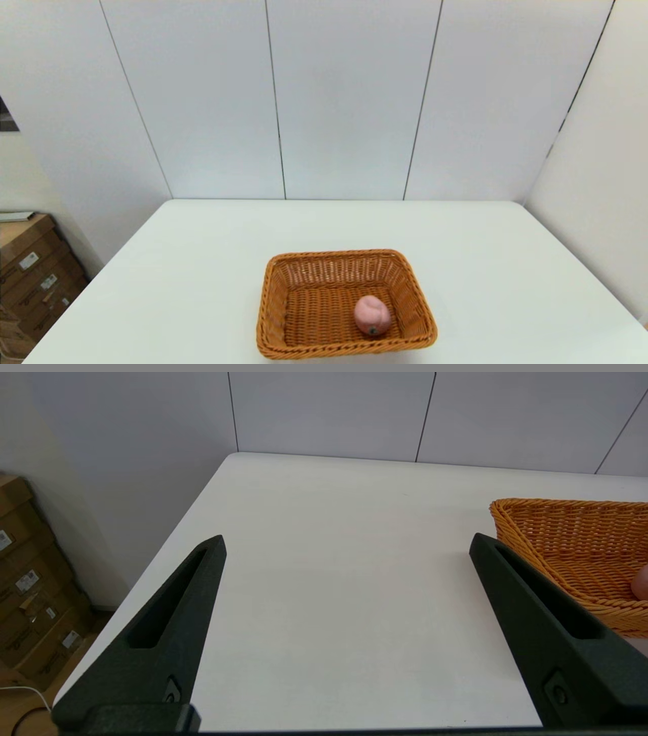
Prompt: The spot at (358, 609) and the spot at (12, 630): how much farther off is the second one? Reply in plain English.
Response: Estimated 15.6 in.

Prompt: Which is at a greater distance from the camera, the basket near (567, 523) or the spot at (490, 453)? Reply in plain English.
Response: The spot at (490, 453), I'd say.

Prompt: I'm trying to tell which is farther from the camera, the spot at (25, 586) or the spot at (167, 403). Reply in plain English.
Response: Looks like the spot at (25, 586).

Prompt: how far away is the spot at (126, 668) from the camera in this shot
Reply in plain English.
Response: The spot at (126, 668) sits about 2.6 in away.

Prompt: i need the depth for the spot at (54, 549)
Reply in plain English.
Response: Approximately 33.3 in.

Prompt: From the spot at (490, 453), how far is the basket near (567, 523)? Reply in plain English.
Response: Best guess: 11.6 in.

